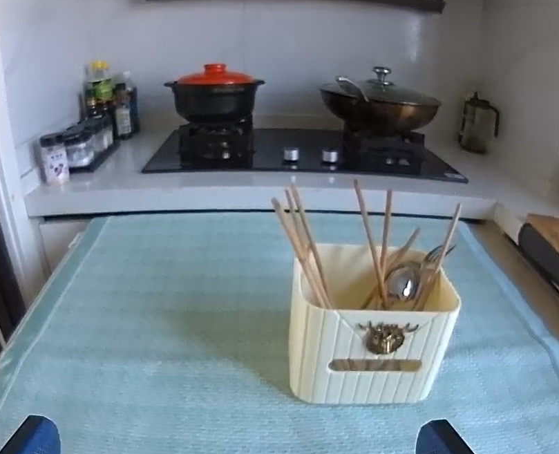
Prompt: Is the camera more than 40 centimetres away from pixel (x=311, y=167)? Reply YES or NO.
Response: YES.

Prompt: What's the straight distance from pixel (x=445, y=65) over to pixel (x=247, y=105)? No need to be exact.
Response: 72 centimetres.

Prompt: What depth does the camera see pixel (x=445, y=65) at? No need to be exact.
Response: 128 centimetres.

Prompt: In this photo, does pixel (x=247, y=105) lie less than 60 centimetres from the point the shot was taken from? Reply YES or NO.
Response: NO.

Prompt: hey which is further back, pixel (x=48, y=185) or pixel (x=476, y=50)
Response: Pixel (x=476, y=50).

Prompt: How far does pixel (x=211, y=347) lie from the point of view of this shot? No need to be exact.
Response: 49 centimetres.

Prompt: How far apart, point to point, are pixel (x=476, y=50) and pixel (x=77, y=389)? No need to be exact.
Response: 147 centimetres.

